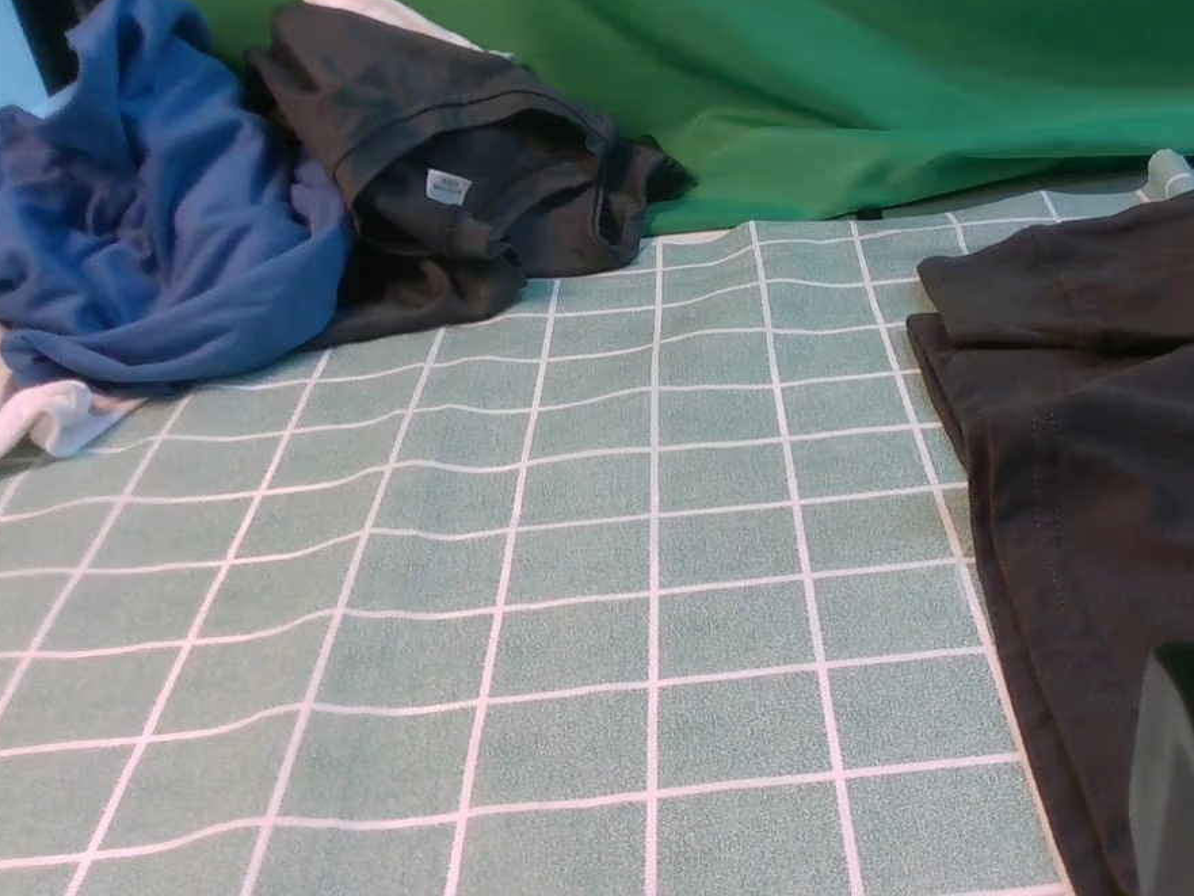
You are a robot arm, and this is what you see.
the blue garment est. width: 14 cm
